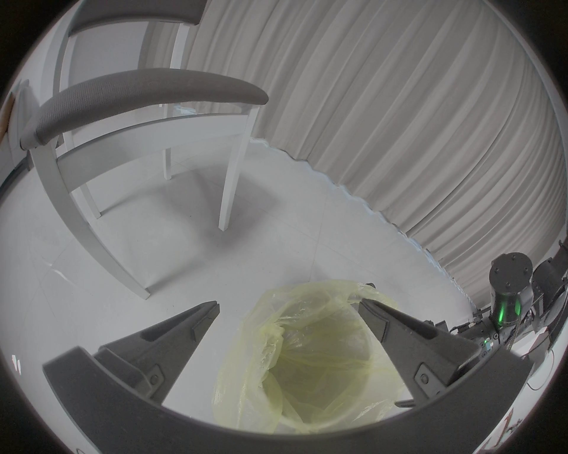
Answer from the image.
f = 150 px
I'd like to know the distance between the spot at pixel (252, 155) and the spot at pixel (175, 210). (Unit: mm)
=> 680
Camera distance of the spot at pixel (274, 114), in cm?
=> 103.6
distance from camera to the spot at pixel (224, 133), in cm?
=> 24.8
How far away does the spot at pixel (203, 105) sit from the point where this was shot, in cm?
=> 109.2
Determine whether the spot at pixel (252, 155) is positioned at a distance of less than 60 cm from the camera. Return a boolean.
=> false
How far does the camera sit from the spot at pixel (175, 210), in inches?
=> 19.8
